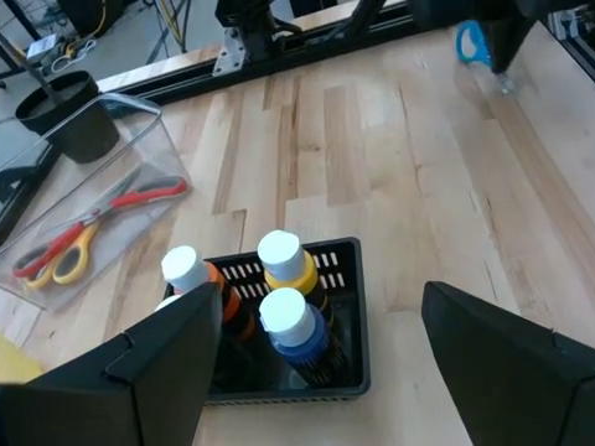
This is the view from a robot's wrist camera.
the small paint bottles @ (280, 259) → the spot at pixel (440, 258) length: 15 centimetres
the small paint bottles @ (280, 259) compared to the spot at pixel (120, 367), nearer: The spot at pixel (120, 367)
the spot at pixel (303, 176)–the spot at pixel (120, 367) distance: 38 centimetres
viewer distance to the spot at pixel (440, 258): 32 centimetres
